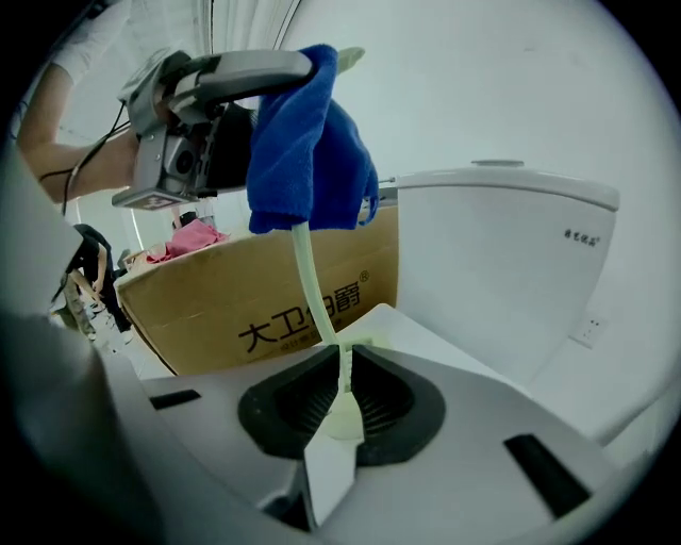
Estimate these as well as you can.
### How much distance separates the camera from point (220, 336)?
roughly 30.4 cm

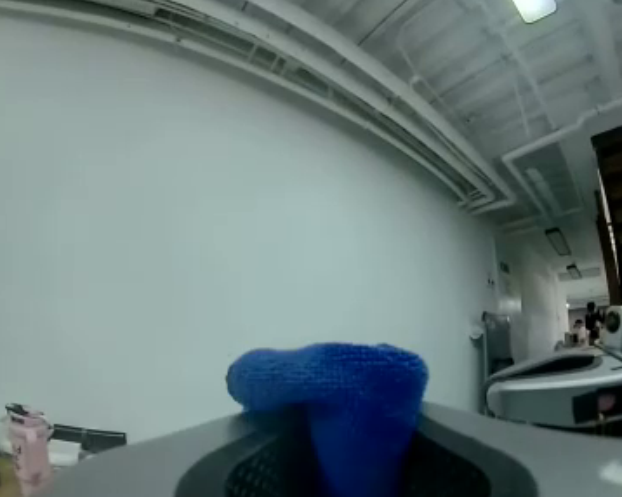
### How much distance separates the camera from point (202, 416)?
roughly 92.0 cm

